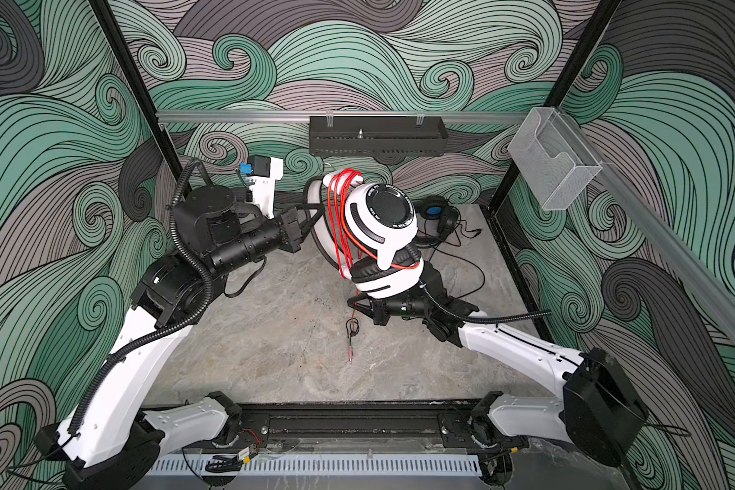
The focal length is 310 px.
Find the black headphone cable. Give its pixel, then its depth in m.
(478, 230), 1.173 m
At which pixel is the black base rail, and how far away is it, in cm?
(453, 423), 74.8 cm
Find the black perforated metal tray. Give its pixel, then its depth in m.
(408, 136), 0.992 m
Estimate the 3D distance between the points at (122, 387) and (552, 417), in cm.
61.0
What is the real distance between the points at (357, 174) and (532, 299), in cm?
93.1
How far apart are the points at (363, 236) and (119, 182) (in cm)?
77.8
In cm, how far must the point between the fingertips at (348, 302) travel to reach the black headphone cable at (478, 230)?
67.7
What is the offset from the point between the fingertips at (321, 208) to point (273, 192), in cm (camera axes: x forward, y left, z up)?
-7.6, 6.9, 1.8
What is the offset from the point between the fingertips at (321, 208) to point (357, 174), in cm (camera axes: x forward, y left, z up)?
-9.8, -5.3, 3.9
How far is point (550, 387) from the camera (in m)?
0.46
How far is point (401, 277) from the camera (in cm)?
38.8
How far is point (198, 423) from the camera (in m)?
0.56
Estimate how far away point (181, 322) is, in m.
0.36
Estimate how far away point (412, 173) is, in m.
1.18
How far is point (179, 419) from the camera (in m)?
0.52
